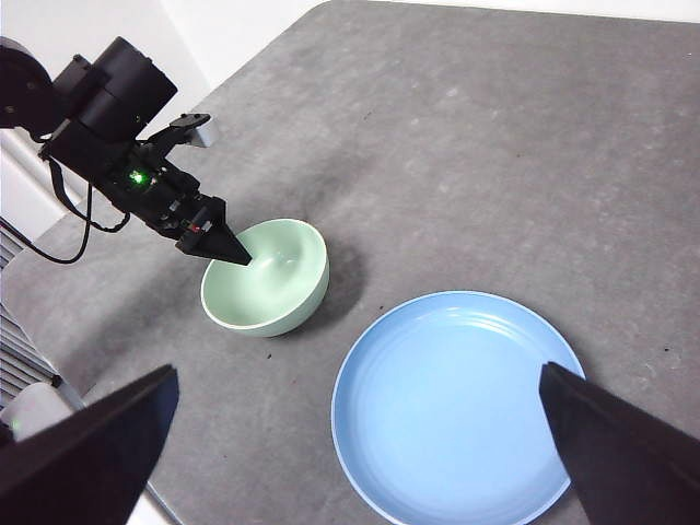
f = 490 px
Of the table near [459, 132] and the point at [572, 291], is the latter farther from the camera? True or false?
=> false
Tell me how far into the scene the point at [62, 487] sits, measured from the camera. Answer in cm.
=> 8.2 centimeters
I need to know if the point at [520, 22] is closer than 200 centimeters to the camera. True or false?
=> true
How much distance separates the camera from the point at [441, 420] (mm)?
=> 397 millimeters
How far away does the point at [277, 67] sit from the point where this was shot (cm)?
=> 86.1 centimeters
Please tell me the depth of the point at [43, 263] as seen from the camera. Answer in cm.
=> 70.3 centimeters
